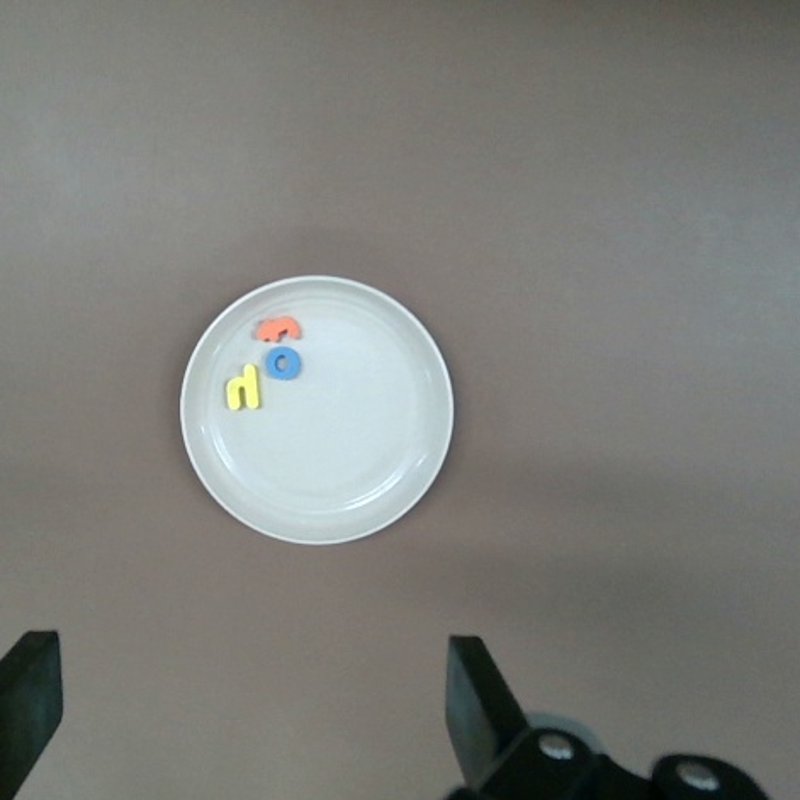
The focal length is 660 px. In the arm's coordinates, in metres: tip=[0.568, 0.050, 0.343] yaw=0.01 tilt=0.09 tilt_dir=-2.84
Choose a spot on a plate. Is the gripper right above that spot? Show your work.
Plate: at (316, 411)
Where the gripper would land: (322, 425)
Offset right in the picture: about -0.004 m
Offset up in the picture: about 0.011 m
Picture right, in the arm's axes = (cos(yaw), sin(yaw)) = (cos(0.01), sin(0.01)) = (1.000, 0.010)
Picture up, in the arm's axes = (-sin(yaw), cos(yaw)) = (-0.010, 1.000)
Move = offset right * picture right + offset up * picture up = -0.004 * (1.000, 0.010) + 0.011 * (-0.010, 1.000) = (-0.004, 0.011) m
Goal = tip + move = (0.568, 0.050) + (-0.004, 0.011) = (0.564, 0.061) m
Distance to move = sqrt((-0.004)^2 + 0.011^2) = 0.012 m
Lined up (within 0.02 m)? 0.012 < 0.02, so yes
